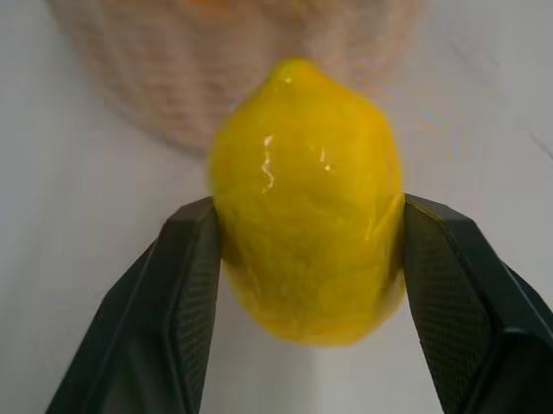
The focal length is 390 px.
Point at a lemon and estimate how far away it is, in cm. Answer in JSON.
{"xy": [308, 201], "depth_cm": 7.8}
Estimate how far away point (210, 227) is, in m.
0.081
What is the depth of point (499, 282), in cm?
6.2
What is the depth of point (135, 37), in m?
0.147
